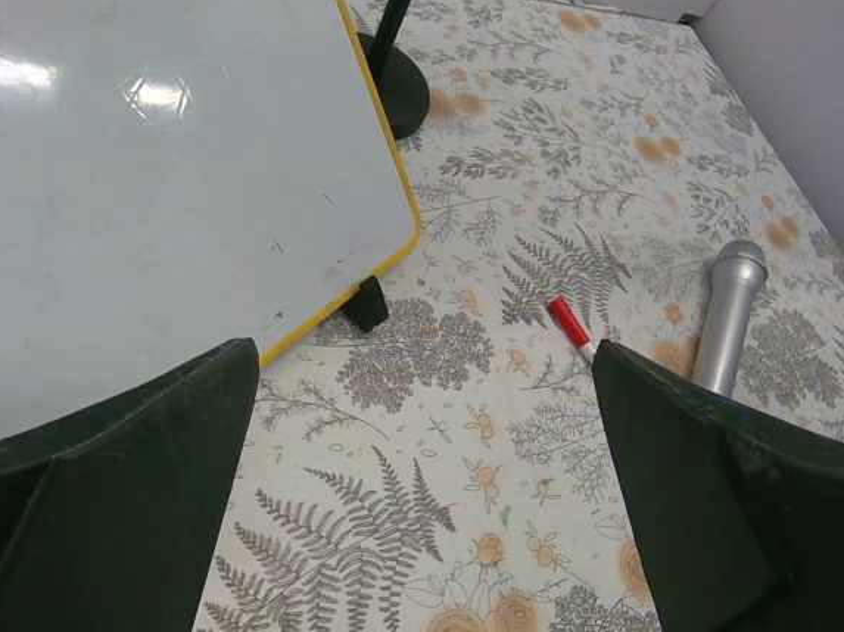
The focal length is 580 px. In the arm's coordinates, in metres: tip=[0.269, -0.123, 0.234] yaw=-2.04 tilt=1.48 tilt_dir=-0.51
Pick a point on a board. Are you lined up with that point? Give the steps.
Board: pixel (189, 181)
Going straight down, the gripper lands at: (271, 518)
Offset right in the image ≈ -0.081 m
Offset up in the image ≈ 0.136 m
Image right, in the arm's axes = (cos(yaw), sin(yaw)) = (cos(-2.04), sin(-2.04)) = (-0.452, -0.892)
Image up, in the arm's axes = (-sin(yaw), cos(yaw)) = (0.892, -0.452)
Move = offset right · image right + offset up · image up = -0.081 · (-0.452, -0.892) + 0.136 · (0.892, -0.452) = (0.158, 0.011) m
Goal = tip + move = (0.269, -0.123) + (0.158, 0.011) = (0.427, -0.112) m
Distance to move = √(0.158² + 0.011²) = 0.158 m
Lined up (within 0.02 m)? 0.158 ≥ 0.02, so no
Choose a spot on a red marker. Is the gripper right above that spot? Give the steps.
Red marker: pixel (558, 308)
Going straight down, the gripper lands at: (271, 518)
Offset right in the image ≈ 0.196 m
Offset up in the image ≈ 0.173 m
Image right, in the arm's axes = (cos(yaw), sin(yaw)) = (cos(-2.04), sin(-2.04)) = (-0.452, -0.892)
Image up, in the arm's axes = (-sin(yaw), cos(yaw)) = (0.892, -0.452)
Move = offset right · image right + offset up · image up = 0.196 · (-0.452, -0.892) + 0.173 · (0.892, -0.452) = (0.066, -0.253) m
Goal = tip + move = (0.269, -0.123) + (0.066, -0.253) = (0.335, -0.376) m
Distance to move = √(0.066² + (-0.253)²) = 0.261 m
Lined up (within 0.02 m)? 0.261 ≥ 0.02, so no
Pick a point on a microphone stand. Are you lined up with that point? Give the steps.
Microphone stand: pixel (399, 78)
Going straight down, the gripper lands at: (271, 518)
Offset right in the image ≈ 0.046 m
Offset up in the image ≈ 0.362 m
Image right, in the arm's axes = (cos(yaw), sin(yaw)) = (cos(-2.04), sin(-2.04)) = (-0.452, -0.892)
Image up, in the arm's axes = (-sin(yaw), cos(yaw)) = (0.892, -0.452)
Move = offset right · image right + offset up · image up = 0.046 · (-0.452, -0.892) + 0.362 · (0.892, -0.452) = (0.302, -0.205) m
Goal = tip + move = (0.269, -0.123) + (0.302, -0.205) = (0.571, -0.328) m
Distance to move = √(0.302² + (-0.205)²) = 0.365 m
Lined up (within 0.02 m)? 0.365 ≥ 0.02, so no
